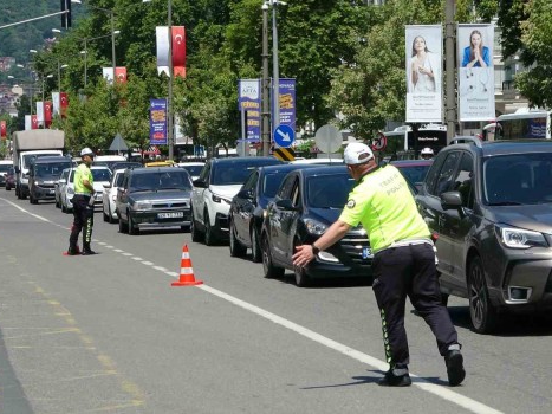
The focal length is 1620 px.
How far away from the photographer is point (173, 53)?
249 ft

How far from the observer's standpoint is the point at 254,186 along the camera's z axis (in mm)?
27121

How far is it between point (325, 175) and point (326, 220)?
60.2 inches

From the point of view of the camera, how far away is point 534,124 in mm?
56310

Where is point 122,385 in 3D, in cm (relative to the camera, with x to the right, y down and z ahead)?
(-109, 126, 1146)

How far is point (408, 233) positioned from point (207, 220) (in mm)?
21319

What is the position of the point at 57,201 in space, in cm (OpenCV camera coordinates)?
(-899, -22, 6668)

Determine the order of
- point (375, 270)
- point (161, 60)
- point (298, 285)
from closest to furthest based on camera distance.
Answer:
point (375, 270)
point (298, 285)
point (161, 60)

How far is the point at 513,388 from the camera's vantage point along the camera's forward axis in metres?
10.7

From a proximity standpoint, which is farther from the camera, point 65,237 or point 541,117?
point 541,117

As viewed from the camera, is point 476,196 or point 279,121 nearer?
point 476,196

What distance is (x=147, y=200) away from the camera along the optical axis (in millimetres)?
38188

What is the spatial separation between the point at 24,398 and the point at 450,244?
17.8 ft

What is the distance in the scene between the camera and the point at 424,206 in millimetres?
16225

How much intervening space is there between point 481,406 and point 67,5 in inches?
1774

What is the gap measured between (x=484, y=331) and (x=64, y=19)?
4154 cm

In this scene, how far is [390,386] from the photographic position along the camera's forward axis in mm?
10902

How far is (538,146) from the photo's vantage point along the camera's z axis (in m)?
15.1

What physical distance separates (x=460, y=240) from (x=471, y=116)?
52.4 ft

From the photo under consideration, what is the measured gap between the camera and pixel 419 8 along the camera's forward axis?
77.3 metres

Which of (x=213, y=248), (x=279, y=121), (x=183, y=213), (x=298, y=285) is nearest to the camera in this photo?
(x=298, y=285)

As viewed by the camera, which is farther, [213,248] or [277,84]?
[277,84]

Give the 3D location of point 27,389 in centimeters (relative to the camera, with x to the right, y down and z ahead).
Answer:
(-174, 128, 1138)
